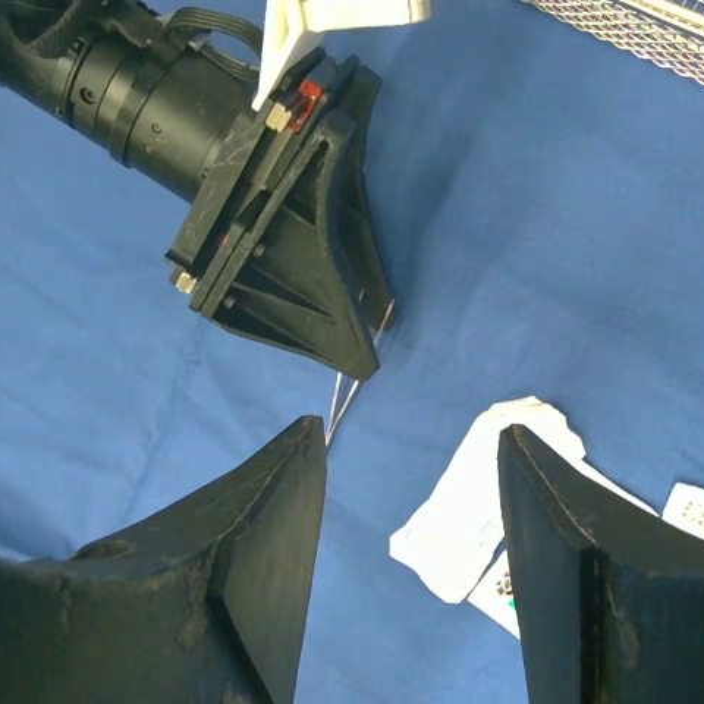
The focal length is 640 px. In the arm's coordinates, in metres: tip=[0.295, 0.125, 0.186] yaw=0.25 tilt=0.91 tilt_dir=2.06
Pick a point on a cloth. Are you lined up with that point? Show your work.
Cloth: at (669, 267)
Going straight down, the gripper lands at: (516, 397)
Gap right in the picture ~ 0.070 m
Gap up in the picture ~ 0.060 m
Picture right, in the arm's axes = (cos(yaw), sin(yaw)) = (cos(0.25), sin(0.25)) = (0.969, 0.247)
Picture up, in the arm's axes = (-sin(yaw), cos(yaw)) = (-0.247, 0.969)
Move = gap right * picture right + gap up * picture up = 0.070 * (0.969, 0.247) + 0.060 * (-0.247, 0.969) = (0.053, 0.075) m
Goal = tip + move = (0.295, 0.125) + (0.053, 0.075) = (0.348, 0.200) m
Distance to move = sqrt(0.053**2 + 0.075**2) = 0.092 m
Lined up (within 0.02 m)? 0.092 >= 0.02, so no
